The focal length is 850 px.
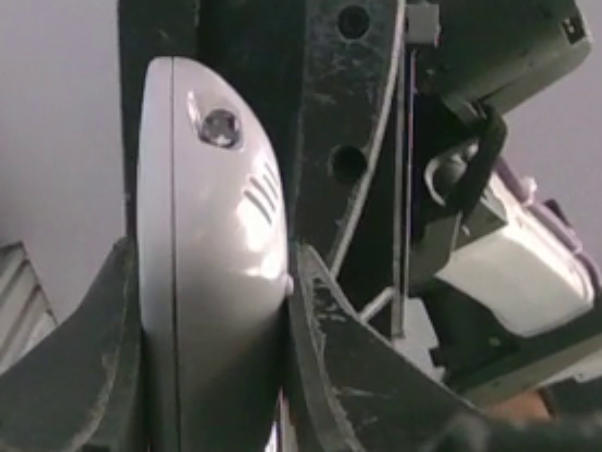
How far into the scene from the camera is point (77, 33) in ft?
2.51

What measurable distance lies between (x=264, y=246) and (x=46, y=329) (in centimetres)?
78.0

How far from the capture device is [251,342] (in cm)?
11.1

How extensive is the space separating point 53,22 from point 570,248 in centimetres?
50.1

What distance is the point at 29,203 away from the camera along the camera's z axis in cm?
81.5

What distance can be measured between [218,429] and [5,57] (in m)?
0.73

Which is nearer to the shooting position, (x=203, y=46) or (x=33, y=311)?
(x=203, y=46)

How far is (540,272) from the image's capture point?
47.2 centimetres

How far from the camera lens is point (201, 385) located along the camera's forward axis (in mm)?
111

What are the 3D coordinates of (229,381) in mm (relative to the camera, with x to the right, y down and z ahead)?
(-9, 20, 112)

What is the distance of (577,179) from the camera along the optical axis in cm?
83.8

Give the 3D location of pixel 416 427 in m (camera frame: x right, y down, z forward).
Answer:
(0.010, 0.018, 0.078)

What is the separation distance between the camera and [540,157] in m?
0.83

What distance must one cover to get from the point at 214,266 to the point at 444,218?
242mm

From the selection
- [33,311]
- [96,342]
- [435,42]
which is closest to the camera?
[96,342]

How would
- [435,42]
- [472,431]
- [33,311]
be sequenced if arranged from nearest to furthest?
[472,431], [435,42], [33,311]

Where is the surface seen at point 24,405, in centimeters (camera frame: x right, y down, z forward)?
(-2.6, 1.7, 7.9)

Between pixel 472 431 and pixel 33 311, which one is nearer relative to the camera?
pixel 472 431

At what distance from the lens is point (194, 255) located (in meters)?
0.10

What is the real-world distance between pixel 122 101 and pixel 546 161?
2.230ft

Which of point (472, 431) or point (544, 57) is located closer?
point (472, 431)

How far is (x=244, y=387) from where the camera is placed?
4.44 inches
